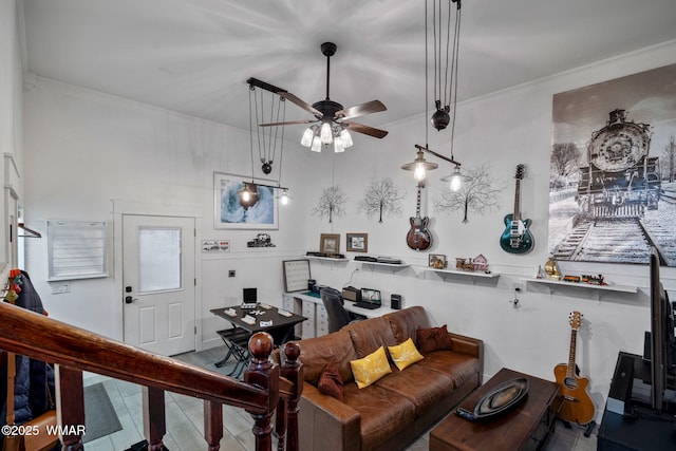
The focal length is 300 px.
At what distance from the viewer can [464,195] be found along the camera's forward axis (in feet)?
12.9

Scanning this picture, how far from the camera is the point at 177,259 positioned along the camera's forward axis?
446 cm

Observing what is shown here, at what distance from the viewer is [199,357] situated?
4406 mm

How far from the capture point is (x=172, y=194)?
4.42 m

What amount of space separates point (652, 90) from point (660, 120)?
1.00 feet

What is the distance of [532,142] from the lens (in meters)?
3.43

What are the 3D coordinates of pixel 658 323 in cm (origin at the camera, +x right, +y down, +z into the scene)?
(130, 40, 123)

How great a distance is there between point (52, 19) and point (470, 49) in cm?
357

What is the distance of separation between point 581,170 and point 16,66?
531 centimetres

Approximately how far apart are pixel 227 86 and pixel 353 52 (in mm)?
1631

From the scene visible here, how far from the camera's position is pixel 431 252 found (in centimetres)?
419

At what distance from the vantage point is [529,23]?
2.46m

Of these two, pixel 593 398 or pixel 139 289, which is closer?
pixel 593 398

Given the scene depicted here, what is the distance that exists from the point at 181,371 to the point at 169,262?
13.8ft

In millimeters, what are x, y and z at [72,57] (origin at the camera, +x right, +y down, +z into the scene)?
(-2646, -1673, 3031)

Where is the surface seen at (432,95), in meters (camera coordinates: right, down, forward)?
(1.16, -1.60, 3.75)

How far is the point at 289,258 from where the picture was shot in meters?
5.79

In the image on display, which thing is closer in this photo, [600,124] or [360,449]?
[360,449]

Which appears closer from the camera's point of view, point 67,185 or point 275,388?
point 275,388

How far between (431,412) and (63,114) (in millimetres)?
5214

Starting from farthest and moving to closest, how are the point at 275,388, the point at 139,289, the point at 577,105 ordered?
the point at 139,289 → the point at 577,105 → the point at 275,388

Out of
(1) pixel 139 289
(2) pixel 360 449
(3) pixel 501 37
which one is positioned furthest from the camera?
(1) pixel 139 289

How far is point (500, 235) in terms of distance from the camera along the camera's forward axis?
11.9ft
